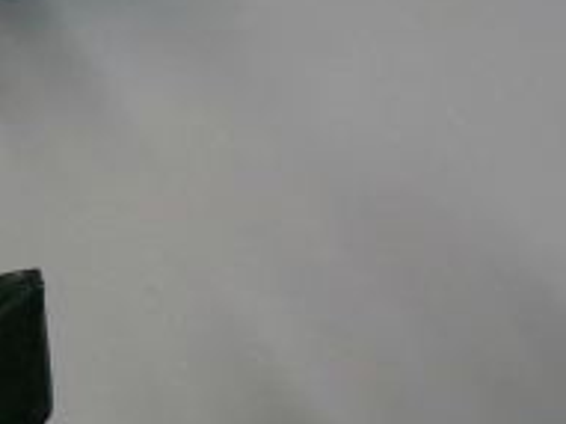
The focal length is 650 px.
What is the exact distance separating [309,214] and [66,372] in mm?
91

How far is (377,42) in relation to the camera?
283 millimetres

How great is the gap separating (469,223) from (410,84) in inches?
3.01

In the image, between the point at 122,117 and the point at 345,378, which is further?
the point at 122,117

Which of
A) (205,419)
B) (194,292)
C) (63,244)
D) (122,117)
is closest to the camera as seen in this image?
(205,419)

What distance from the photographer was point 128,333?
0.197 meters

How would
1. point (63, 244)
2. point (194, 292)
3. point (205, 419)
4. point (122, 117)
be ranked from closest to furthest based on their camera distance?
1. point (205, 419)
2. point (194, 292)
3. point (63, 244)
4. point (122, 117)

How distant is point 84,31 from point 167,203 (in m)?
0.127

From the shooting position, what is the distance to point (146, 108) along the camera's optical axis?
270 millimetres

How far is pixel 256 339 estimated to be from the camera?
189 millimetres

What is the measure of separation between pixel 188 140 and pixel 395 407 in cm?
13.4

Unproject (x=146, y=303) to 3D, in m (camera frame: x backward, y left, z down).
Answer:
(-0.203, 0.043, 0.029)

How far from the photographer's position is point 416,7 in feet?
0.979

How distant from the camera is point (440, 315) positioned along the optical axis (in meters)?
0.188

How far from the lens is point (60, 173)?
0.820ft

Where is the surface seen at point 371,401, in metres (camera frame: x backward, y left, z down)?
(-0.171, -0.024, 0.051)

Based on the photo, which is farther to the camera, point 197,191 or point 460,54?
point 460,54

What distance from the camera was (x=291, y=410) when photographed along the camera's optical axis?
17.3 cm

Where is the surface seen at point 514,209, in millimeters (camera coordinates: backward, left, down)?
(-216, -78, -1)

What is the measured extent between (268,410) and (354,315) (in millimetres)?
37

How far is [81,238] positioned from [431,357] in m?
0.125

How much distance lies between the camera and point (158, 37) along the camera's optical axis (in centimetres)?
30.3
